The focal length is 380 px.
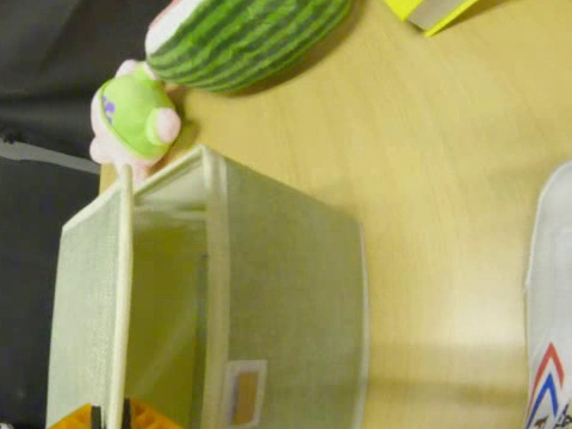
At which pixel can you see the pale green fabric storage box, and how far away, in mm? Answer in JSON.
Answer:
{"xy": [293, 327], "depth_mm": 209}

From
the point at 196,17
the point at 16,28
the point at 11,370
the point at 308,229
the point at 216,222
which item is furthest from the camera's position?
the point at 11,370

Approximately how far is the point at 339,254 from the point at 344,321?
0.171 ft

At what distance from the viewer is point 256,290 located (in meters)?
0.191

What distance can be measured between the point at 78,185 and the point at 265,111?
0.797 metres

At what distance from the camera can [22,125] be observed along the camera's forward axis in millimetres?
765

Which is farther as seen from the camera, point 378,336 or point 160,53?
point 160,53

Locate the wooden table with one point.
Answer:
[442, 123]

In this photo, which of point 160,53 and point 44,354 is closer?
point 160,53

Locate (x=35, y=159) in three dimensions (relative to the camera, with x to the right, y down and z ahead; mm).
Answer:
(-679, -196, 895)

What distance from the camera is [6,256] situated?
0.799 metres

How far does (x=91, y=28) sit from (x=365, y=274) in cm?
62.4

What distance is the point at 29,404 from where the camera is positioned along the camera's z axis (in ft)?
2.568

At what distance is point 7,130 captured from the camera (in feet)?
2.510

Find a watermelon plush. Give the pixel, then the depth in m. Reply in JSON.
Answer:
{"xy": [257, 10], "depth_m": 0.298}

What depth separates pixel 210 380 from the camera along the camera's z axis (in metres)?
0.157

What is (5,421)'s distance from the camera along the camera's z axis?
0.713 meters

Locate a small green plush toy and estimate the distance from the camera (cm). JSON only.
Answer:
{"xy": [135, 117], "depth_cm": 46.0}

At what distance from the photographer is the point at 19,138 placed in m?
0.813

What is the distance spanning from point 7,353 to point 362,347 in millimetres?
983

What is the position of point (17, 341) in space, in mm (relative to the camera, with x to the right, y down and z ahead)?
(-696, 403, 793)
